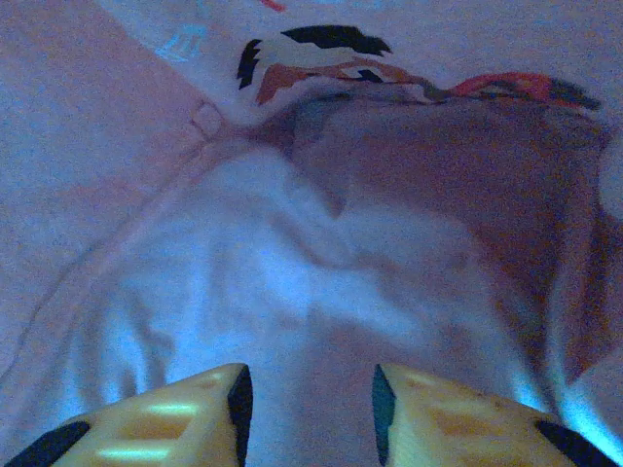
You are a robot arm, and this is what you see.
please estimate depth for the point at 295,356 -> About 18.4 centimetres.
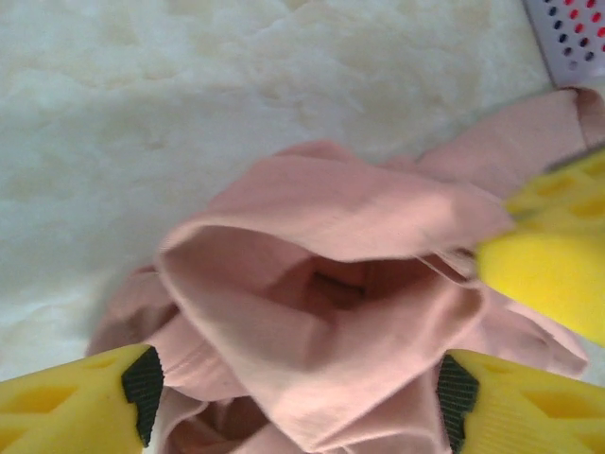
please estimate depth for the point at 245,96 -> About 24.9 centimetres.
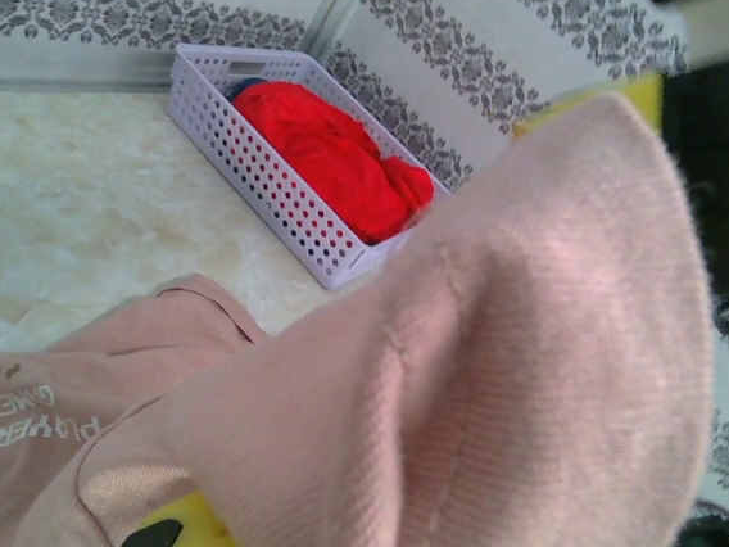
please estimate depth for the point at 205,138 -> About 58.5 centimetres.
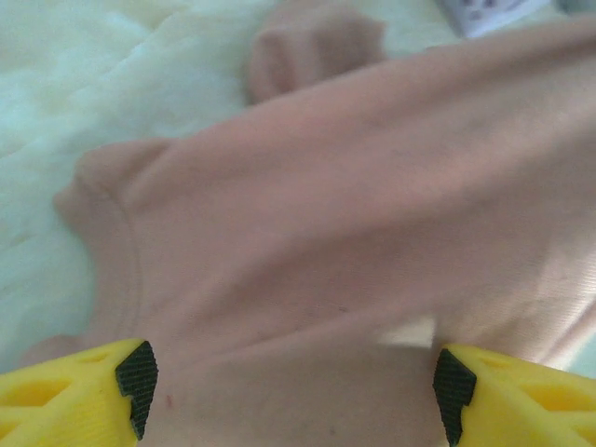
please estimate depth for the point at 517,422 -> About 6.2 centimetres.
